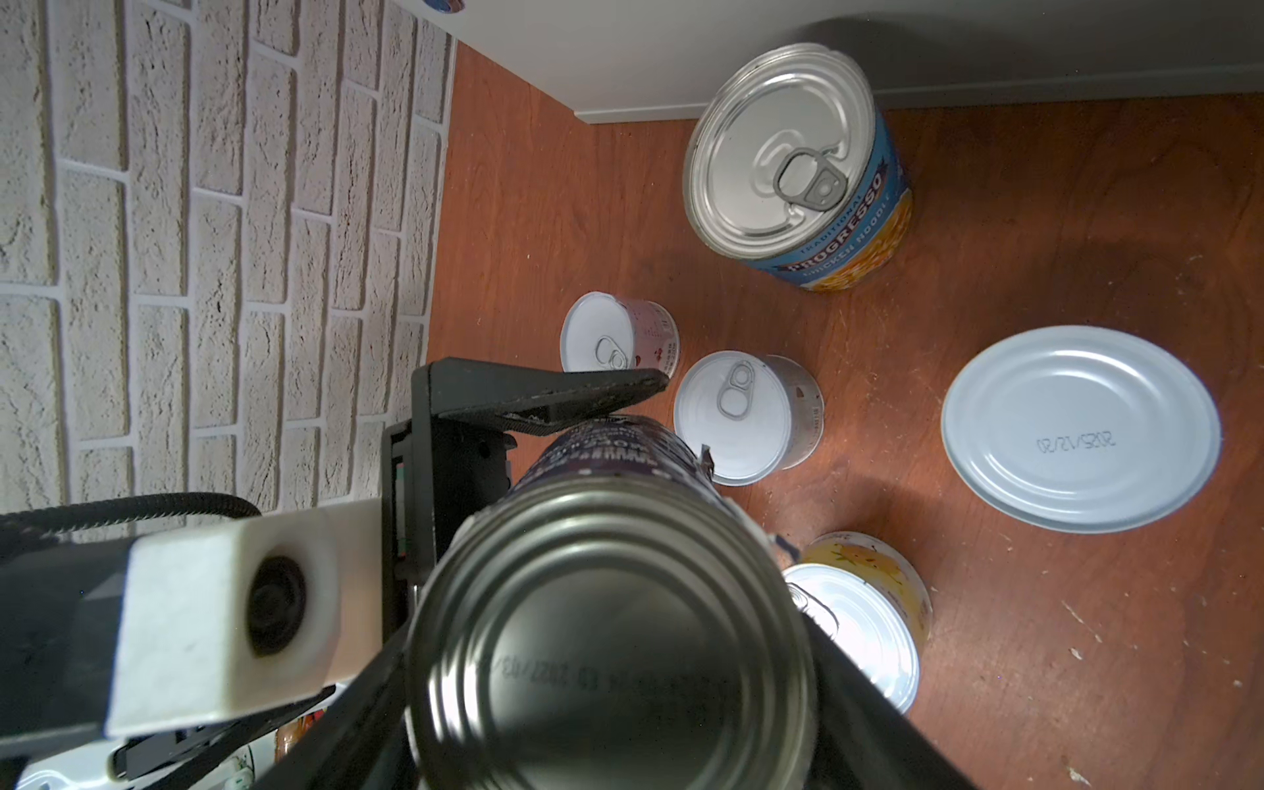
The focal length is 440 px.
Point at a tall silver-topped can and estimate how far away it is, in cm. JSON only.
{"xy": [612, 656], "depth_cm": 7.6}
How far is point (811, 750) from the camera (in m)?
0.074
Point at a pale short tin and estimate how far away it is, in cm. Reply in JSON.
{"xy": [1081, 421], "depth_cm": 17.0}
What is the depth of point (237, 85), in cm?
49.0
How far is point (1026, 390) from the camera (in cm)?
17.9
